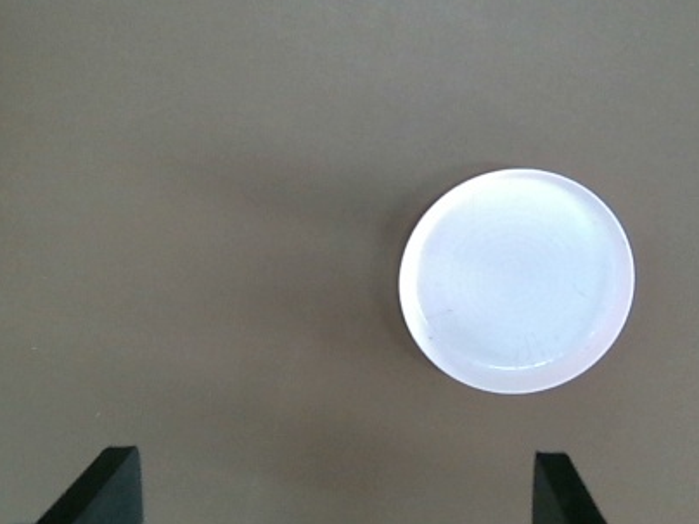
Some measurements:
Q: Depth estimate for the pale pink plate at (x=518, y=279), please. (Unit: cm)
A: Approx. 53.7 cm
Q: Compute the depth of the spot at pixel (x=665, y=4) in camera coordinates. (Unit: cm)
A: Approx. 47.8 cm
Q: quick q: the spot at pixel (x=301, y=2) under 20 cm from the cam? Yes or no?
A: No
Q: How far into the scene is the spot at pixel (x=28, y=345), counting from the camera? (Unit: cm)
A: Approx. 59.3 cm
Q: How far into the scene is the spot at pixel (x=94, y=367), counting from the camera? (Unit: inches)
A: Approx. 23.4 in
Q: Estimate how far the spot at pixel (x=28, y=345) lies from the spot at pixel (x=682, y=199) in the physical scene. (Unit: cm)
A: Approx. 55.8 cm
